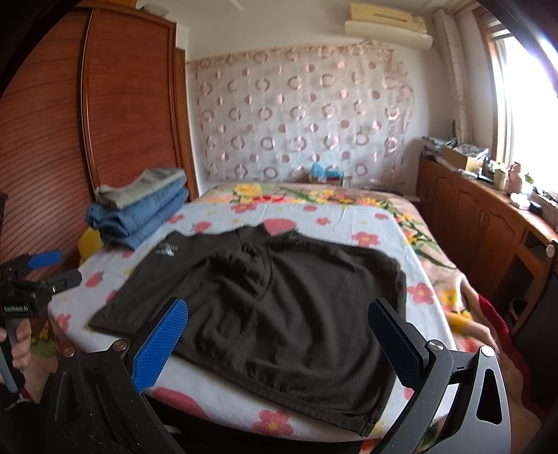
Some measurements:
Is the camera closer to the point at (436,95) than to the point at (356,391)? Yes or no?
No.
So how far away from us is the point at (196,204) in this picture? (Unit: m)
The camera is 0.531 m from the point at (196,204).
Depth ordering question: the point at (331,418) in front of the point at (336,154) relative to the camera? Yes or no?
Yes.
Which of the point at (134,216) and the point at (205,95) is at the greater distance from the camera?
The point at (205,95), I'd say.
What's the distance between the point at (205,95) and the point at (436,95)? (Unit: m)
About 2.360 m apart.
